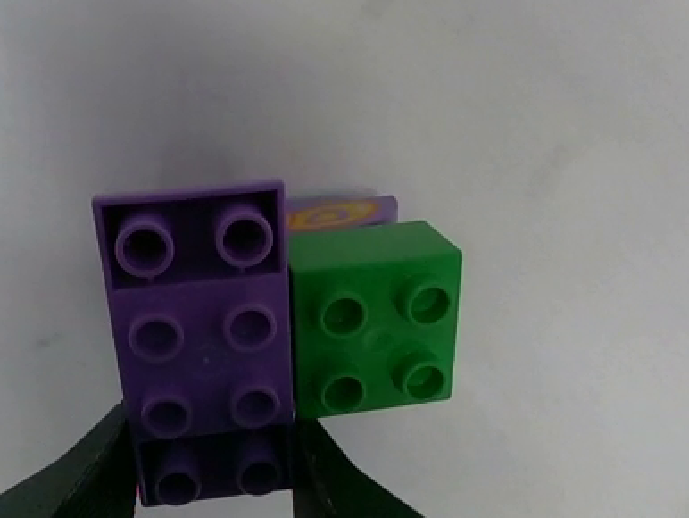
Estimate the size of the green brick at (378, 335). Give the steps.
Real size ~ 3.4 cm
Endpoints: (374, 227), (382, 407)
Size in pixels = sqrt((382 - 374)**2 + (407 - 227)**2) = 180 px
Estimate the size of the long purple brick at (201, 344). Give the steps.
Real size ~ 4.3 cm
Endpoints: (188, 194), (209, 432)
Size in pixels = sqrt((209 - 188)**2 + (432 - 194)**2) = 239 px
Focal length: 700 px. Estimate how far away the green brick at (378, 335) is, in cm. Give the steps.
Distance = focal length * real size / size in pixels = 700 * 3.4 / 180 = 13.2 cm
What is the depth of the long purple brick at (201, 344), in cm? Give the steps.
Distance = focal length * real size / size in pixels = 700 * 4.3 / 239 = 12.6 cm
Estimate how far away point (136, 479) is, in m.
0.135
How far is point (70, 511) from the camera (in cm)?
9.0
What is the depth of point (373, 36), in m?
0.147
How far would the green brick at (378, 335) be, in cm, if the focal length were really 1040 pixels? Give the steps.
Distance = focal length * real size / size in pixels = 1040 * 3.4 / 180 = 19.6 cm
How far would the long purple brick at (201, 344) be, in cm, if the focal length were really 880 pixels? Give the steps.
Distance = focal length * real size / size in pixels = 880 * 4.3 / 239 = 15.8 cm
